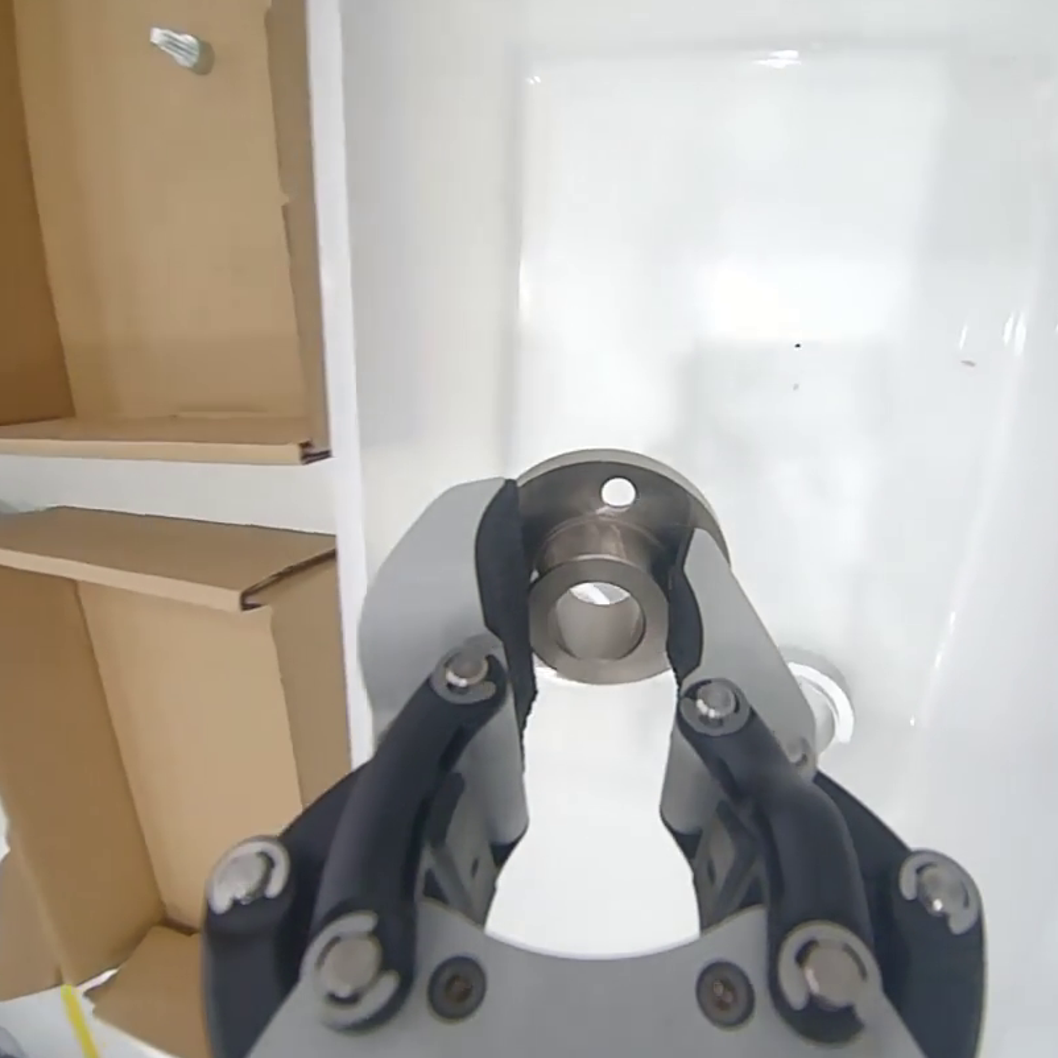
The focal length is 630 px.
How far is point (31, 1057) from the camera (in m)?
2.324
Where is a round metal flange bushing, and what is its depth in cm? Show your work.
Position in the image: (606, 519)
Opposite edges: (616, 452), (634, 679)
Size in the image = sqrt((634 - 616)^2 + (679 - 452)^2) = 228 px
Actual size ≈ 4.7 cm
Depth = focal length * actual size / size in the image = 630 * 4.7 / 228 = 13.0 cm
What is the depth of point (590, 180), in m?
0.218
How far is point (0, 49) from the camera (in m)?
0.259
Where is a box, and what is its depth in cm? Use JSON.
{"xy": [149, 673], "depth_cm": 35.7}
